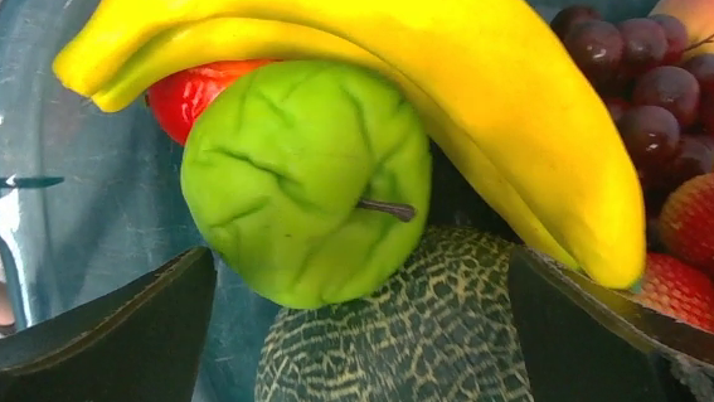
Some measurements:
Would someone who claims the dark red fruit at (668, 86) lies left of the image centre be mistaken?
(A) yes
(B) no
(A)
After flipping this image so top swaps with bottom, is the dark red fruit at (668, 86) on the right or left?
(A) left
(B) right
(B)
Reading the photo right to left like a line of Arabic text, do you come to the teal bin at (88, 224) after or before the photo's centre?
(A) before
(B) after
(B)
